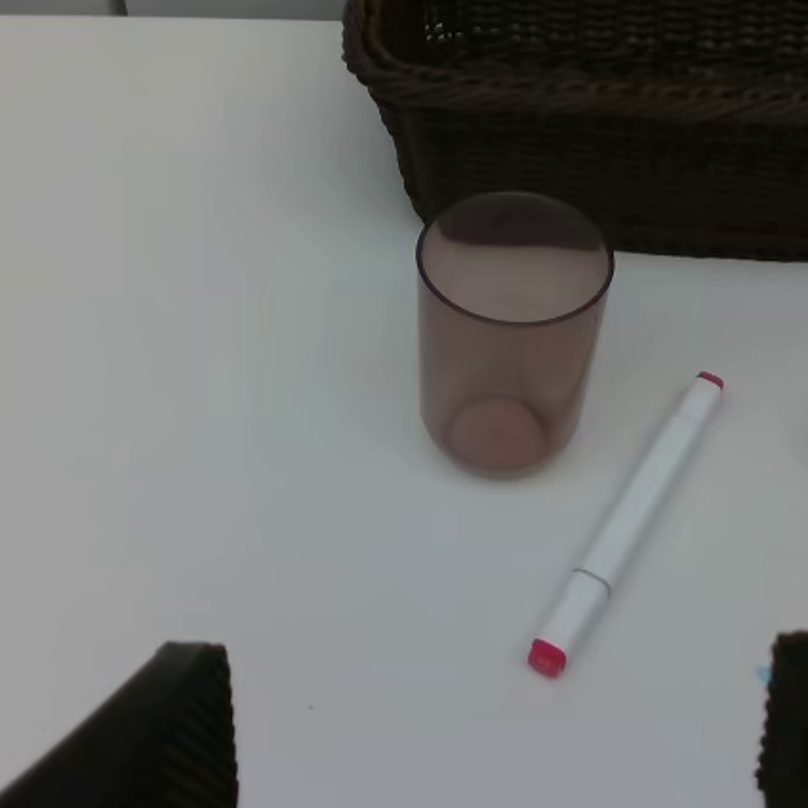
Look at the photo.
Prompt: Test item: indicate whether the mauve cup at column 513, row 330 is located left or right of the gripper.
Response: I'm going with right.

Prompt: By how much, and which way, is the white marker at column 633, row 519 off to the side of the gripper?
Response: Roughly 6.3 centimetres right for the white marker at column 633, row 519.

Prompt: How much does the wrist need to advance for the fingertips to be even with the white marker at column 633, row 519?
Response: That'd be 29.5 centimetres.

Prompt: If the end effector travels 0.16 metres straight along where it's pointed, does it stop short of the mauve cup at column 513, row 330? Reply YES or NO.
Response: YES

